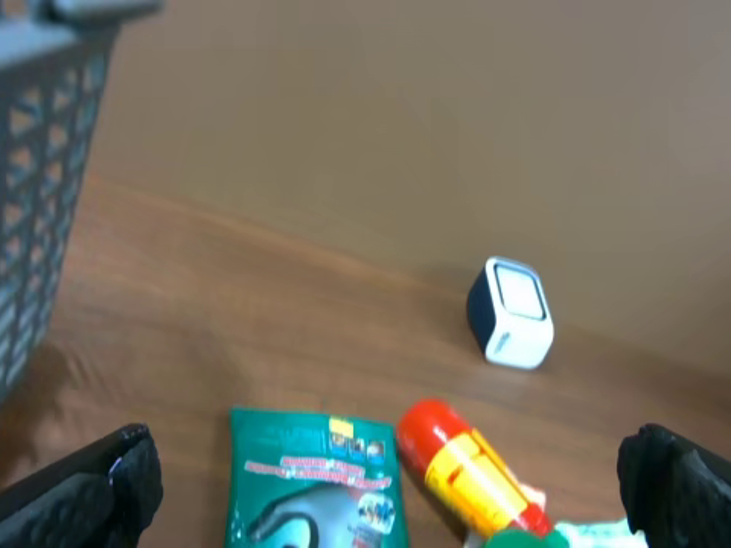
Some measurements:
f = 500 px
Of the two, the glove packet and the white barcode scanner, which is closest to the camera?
The glove packet
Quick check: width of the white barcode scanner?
104 mm
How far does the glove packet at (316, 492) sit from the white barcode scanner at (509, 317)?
336 mm
